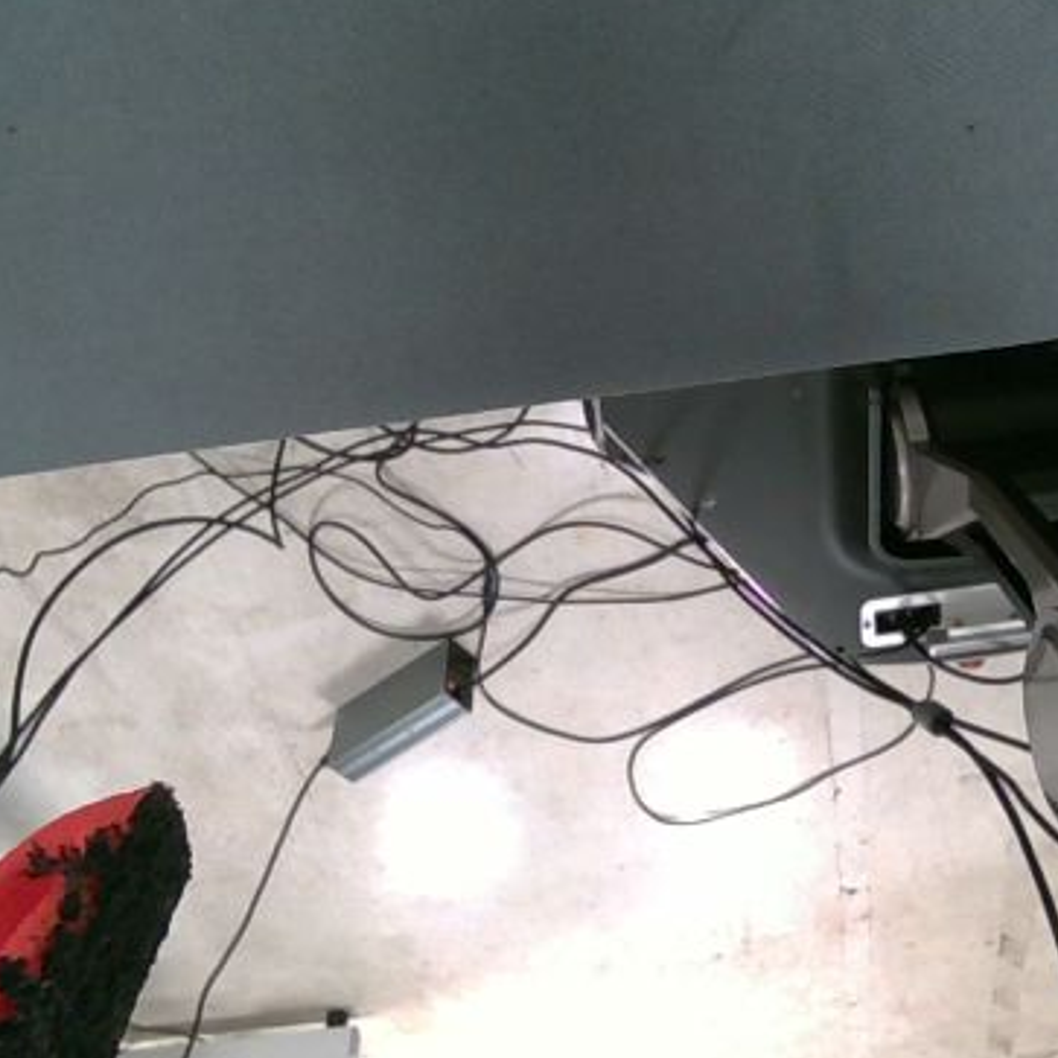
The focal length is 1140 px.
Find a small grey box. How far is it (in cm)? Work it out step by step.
Pixel: (426, 692)
Opposite edges: (330, 753), (474, 664)
Apparent span = √((474 − 330)² + (753 − 664)²) = 169 px
Actual span ≈ 22.0 cm
Distance = focal length × actual span ÷ apparent span = 1140 × 22.0 ÷ 169 = 148.4 cm
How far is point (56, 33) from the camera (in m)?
0.172
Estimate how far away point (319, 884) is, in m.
1.744
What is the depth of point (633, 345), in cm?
21.3
